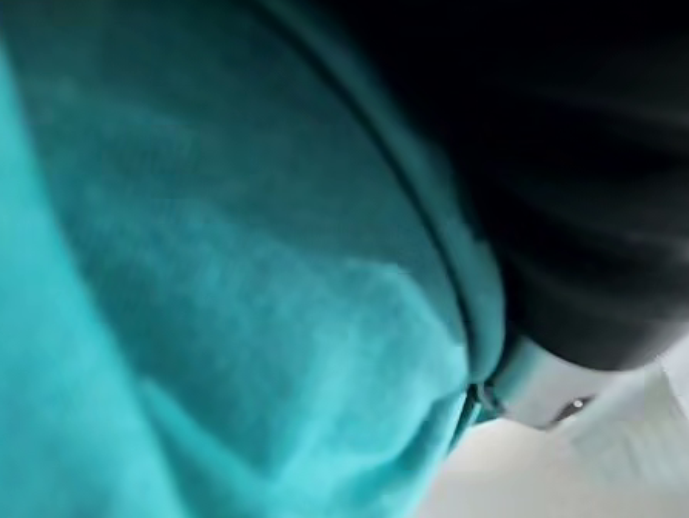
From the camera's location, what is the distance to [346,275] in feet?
0.26

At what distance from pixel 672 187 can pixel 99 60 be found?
8.5 cm

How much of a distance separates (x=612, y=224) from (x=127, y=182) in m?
0.08

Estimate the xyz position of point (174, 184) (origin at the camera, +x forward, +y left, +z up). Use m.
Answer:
(0.068, 0.024, 0.010)

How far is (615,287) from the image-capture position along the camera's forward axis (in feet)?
0.29

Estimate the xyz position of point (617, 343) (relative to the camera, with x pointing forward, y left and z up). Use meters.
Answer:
(0.098, -0.059, -0.018)

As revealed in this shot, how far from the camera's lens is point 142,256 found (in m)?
0.07

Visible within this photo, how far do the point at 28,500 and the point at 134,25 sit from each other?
70mm

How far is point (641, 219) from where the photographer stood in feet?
0.25

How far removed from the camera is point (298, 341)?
0.236ft

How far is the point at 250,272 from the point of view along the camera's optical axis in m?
0.07

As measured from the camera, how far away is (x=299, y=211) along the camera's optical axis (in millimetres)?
76

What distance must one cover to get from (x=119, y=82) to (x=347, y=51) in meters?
0.04

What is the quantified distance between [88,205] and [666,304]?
10.0cm

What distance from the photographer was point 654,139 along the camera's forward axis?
0.231ft

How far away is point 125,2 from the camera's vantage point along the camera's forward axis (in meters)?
0.08

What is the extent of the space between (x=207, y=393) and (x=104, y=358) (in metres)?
0.01

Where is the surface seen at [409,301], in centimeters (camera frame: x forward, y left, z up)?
(8.3, -1.2, -0.8)
